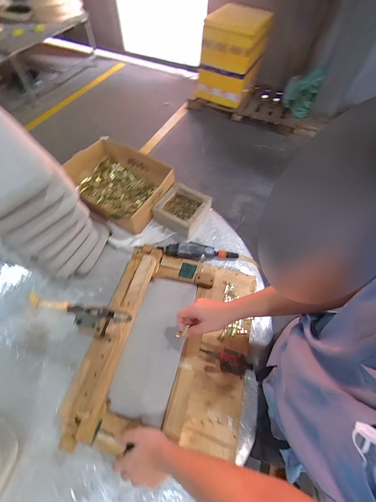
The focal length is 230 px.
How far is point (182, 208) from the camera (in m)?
0.825
